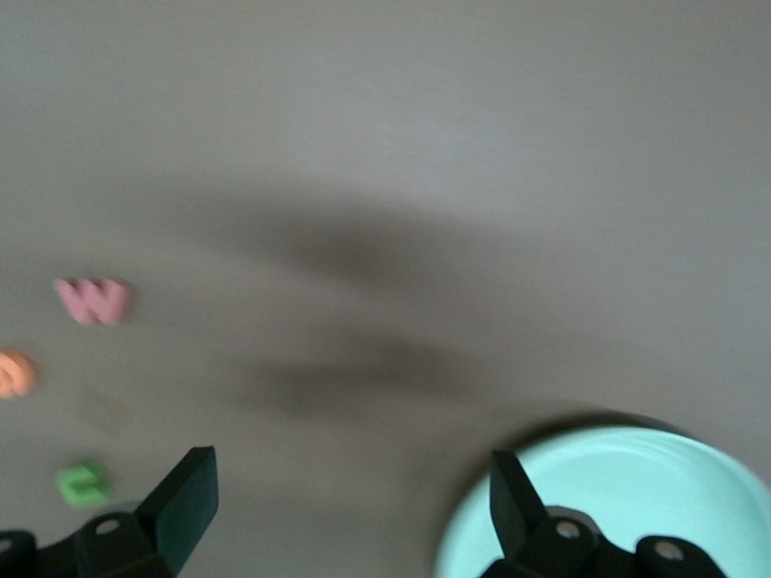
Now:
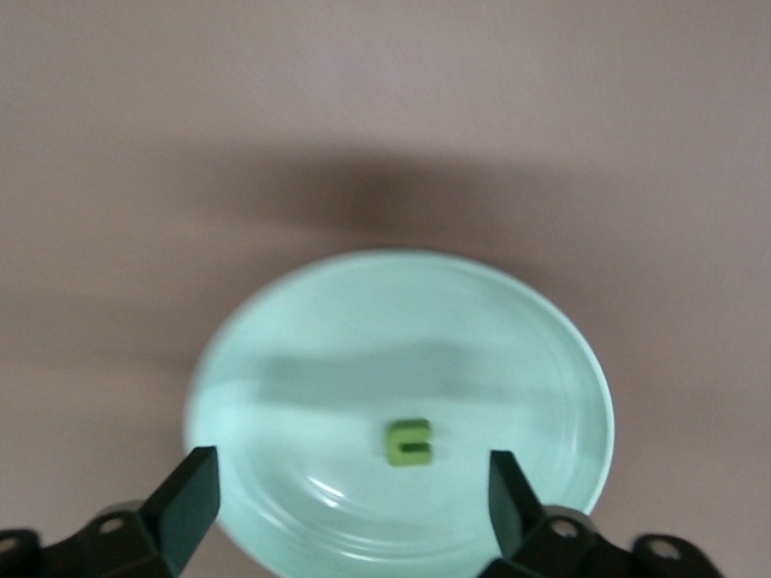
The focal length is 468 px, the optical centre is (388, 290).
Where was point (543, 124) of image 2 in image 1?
[749, 340]
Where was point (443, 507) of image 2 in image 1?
out of view
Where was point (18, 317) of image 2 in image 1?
[308, 432]
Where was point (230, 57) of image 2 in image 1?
[536, 269]
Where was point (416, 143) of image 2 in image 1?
[655, 343]
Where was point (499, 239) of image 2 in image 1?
[701, 415]
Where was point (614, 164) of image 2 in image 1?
out of view
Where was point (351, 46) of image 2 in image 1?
[624, 273]
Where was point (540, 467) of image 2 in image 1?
out of view
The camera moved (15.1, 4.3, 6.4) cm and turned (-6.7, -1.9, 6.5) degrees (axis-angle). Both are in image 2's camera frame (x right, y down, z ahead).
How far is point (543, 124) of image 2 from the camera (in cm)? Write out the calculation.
Same point in image 1: (749, 340)
Lens distortion: small
Corrected for the turn = (749, 340) rotated by (6.7, 1.9, -6.5) degrees = (775, 243)
Parallax in x = 775 - 543 = 232 px
Pixels from centre = 775 - 388 = 387 px
Depth = (focal length × move right - pixels from centre × move ahead) / parallax = (468 × 15.1 - 387 × 6.4) / 232 = (7066.8 - 2476.8) / 232 = 4590 / 232 = 19.8 cm
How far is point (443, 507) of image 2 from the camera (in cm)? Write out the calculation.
Same point in image 1: out of view, so can't triangulate
Estimated depth ≈ 25.1 cm
